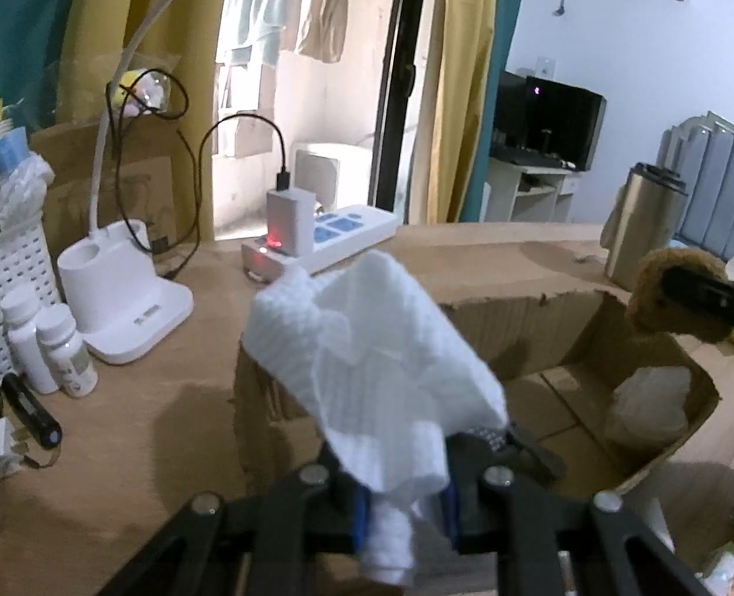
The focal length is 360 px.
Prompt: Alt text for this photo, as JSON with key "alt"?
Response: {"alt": "Robot gripper holding a white textured cloth over an open cardboard box on a table"}

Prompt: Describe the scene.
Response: A black gripper holds up a crumpled white item above a tabletop in a home. Various everyday belongings are spread around it, including bottles and a power strip. Behind the table are curtains, a bright doorway and a desk with a dark screen.

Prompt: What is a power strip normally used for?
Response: It lets several electrical devices be plugged in from a single wall outlet.

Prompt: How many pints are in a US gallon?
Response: Eight pints

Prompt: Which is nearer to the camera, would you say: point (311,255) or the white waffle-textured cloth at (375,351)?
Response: The white waffle-textured cloth at (375,351).

